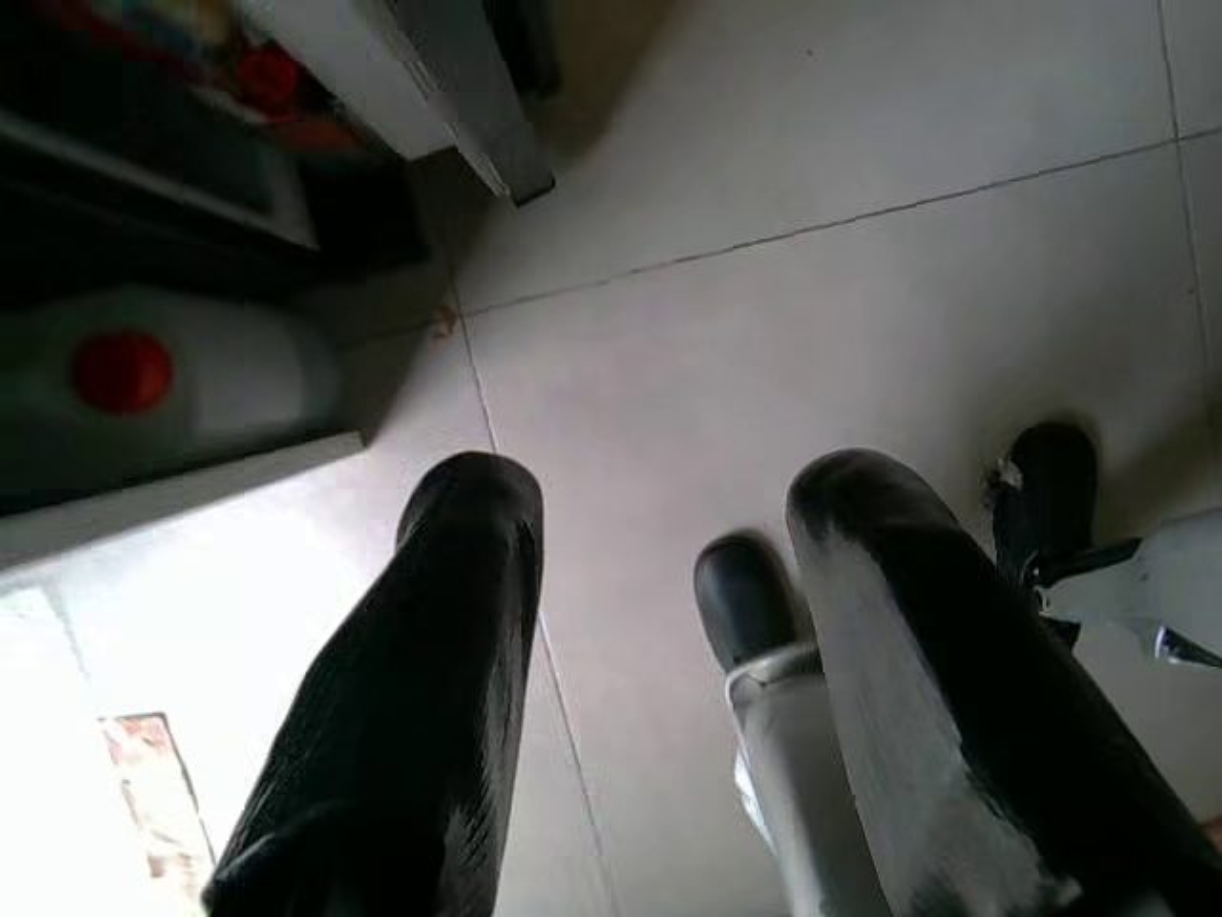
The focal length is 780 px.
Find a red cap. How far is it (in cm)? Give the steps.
Pixel: (123, 373)
Opposite edges: (122, 331), (122, 415)
Size in the image = 415 - 331 = 84 px
Real size ≈ 4.8 cm
Distance = focal length × real size / size in the image = 780 × 4.8 / 84 = 44.6 cm
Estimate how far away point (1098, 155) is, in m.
0.640
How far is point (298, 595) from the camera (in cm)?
71.8
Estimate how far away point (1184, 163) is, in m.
0.635
